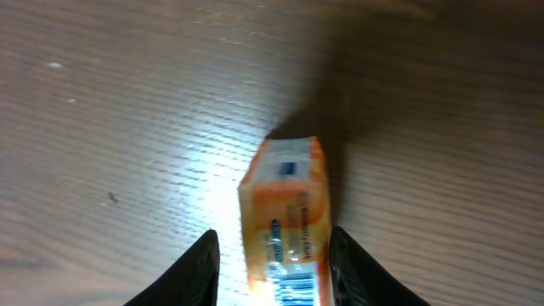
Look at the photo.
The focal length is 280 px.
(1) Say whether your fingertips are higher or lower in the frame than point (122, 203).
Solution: lower
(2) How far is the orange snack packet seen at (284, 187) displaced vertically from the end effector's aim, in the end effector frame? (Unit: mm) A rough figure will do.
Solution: up by 27
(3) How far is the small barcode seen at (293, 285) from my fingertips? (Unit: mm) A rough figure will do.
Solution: 15
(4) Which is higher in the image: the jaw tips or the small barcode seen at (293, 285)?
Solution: the jaw tips
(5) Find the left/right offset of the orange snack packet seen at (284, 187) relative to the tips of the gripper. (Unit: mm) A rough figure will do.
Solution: right by 5
